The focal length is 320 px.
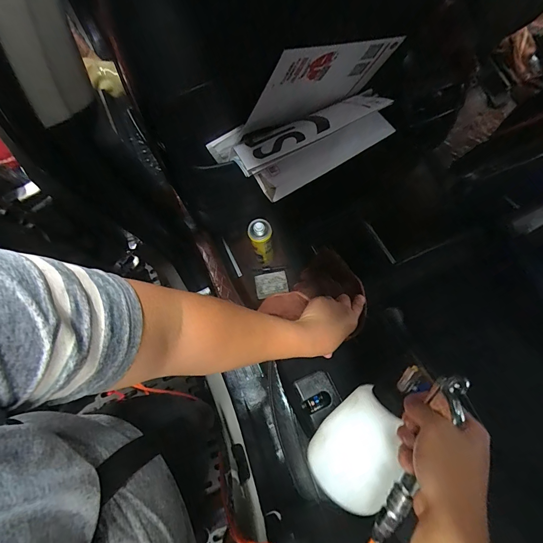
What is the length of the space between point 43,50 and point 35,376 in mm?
344

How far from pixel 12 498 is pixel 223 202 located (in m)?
0.676

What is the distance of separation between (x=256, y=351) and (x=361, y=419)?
16.8 cm

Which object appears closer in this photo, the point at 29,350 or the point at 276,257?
the point at 29,350

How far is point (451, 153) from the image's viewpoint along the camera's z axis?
1194 mm

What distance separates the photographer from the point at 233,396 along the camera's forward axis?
841 millimetres

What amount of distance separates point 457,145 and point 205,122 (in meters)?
1.076

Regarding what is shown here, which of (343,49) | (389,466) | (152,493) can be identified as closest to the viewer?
(152,493)

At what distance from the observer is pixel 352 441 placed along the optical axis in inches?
16.35

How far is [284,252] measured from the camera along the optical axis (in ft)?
3.329

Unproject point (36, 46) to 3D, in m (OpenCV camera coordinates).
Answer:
(-0.241, -0.231, 0.334)

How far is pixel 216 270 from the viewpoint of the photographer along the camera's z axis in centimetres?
100.5

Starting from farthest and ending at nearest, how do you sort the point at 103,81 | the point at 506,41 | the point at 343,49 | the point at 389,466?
the point at 506,41, the point at 103,81, the point at 343,49, the point at 389,466

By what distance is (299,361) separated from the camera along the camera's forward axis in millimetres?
648

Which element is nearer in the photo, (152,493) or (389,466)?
(152,493)

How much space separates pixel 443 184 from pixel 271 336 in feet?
2.920

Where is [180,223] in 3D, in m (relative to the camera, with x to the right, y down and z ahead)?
(-0.238, -0.125, 0.850)

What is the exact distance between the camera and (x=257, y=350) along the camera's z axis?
385mm

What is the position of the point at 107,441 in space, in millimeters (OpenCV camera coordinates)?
(-179, 185, 353)

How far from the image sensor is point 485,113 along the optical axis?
1.175 meters

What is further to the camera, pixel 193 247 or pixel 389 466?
pixel 193 247

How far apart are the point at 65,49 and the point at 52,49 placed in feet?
0.051

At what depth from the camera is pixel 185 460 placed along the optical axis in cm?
69.8
